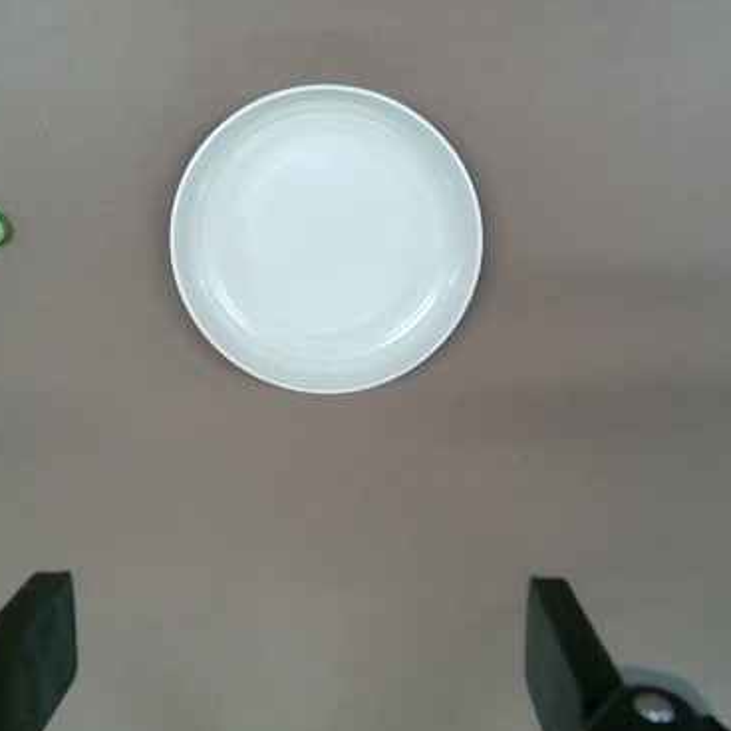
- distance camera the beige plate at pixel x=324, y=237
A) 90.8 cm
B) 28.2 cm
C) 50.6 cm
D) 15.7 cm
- C
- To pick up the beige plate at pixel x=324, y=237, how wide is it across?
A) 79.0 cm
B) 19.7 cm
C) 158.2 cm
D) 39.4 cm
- B
